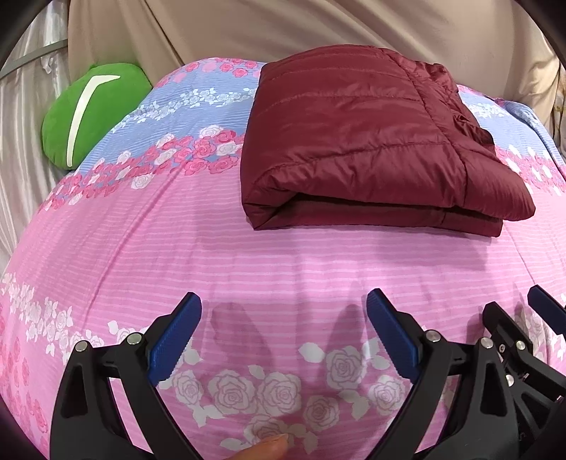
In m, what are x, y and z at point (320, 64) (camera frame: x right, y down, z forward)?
(0.036, -0.173, 0.167)

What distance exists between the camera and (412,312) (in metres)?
0.110

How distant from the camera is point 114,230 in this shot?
179 millimetres

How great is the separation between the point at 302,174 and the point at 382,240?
76 millimetres

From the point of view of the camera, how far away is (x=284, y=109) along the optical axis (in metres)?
0.138

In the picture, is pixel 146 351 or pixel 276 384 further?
pixel 276 384

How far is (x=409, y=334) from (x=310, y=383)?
0.057m

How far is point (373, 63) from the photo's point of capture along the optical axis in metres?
0.165

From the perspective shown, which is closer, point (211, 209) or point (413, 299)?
point (413, 299)

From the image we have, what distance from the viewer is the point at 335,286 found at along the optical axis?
12.8cm

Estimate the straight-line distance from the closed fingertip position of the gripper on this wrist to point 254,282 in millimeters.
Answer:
20

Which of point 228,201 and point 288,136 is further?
point 228,201

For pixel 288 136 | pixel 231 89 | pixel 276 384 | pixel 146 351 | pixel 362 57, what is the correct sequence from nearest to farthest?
pixel 146 351 < pixel 276 384 < pixel 288 136 < pixel 362 57 < pixel 231 89

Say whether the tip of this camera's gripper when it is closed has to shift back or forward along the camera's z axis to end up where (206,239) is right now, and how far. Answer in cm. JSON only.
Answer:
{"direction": "forward", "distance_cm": 3.2}

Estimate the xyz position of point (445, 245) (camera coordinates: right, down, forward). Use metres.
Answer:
(0.127, 0.007, 0.137)

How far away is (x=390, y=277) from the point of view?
0.418 ft

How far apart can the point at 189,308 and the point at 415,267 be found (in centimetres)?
14.2

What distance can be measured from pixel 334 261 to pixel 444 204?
0.279 ft

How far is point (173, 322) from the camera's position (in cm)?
8.0

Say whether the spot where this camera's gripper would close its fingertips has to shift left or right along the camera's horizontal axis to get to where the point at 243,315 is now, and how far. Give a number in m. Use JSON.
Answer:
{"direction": "left", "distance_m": 0.024}

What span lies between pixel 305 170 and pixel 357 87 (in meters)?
0.097

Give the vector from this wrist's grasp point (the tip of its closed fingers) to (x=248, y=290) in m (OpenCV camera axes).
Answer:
(-0.022, -0.001, 0.001)

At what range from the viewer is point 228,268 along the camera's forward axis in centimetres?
14.3

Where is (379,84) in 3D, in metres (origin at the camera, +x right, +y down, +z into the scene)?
(0.082, -0.130, 0.140)

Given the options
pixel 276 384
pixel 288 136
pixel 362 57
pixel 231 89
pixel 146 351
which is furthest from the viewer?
pixel 231 89

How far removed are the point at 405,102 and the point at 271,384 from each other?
21.2 cm

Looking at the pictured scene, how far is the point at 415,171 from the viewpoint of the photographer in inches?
4.22
